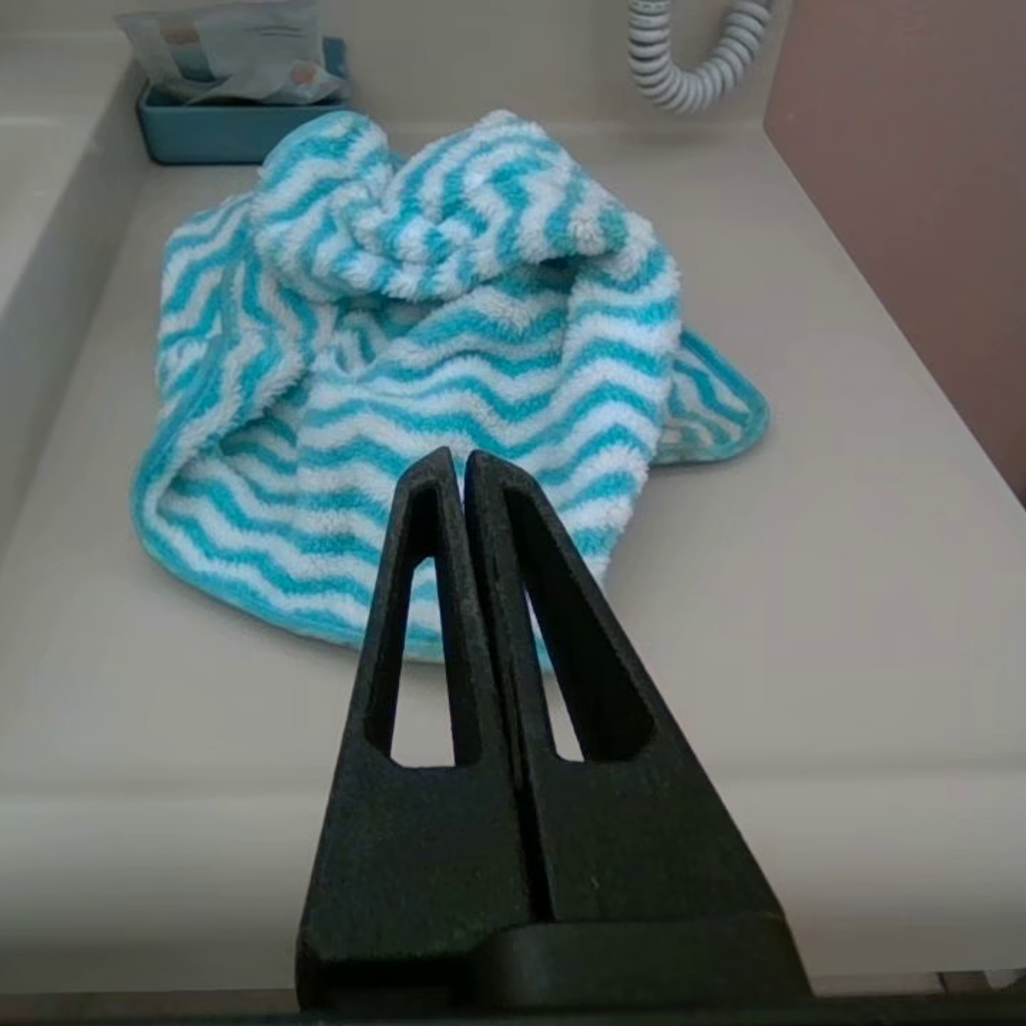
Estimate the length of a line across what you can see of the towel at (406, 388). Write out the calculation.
Real size ≈ 19.1 cm
Endpoints: (181, 577), (623, 207)
Apparent size = √((623 - 181)² + (577 - 207)²) = 576 px
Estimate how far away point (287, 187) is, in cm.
34.3
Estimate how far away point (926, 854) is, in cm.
24.5
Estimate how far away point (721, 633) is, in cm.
29.5
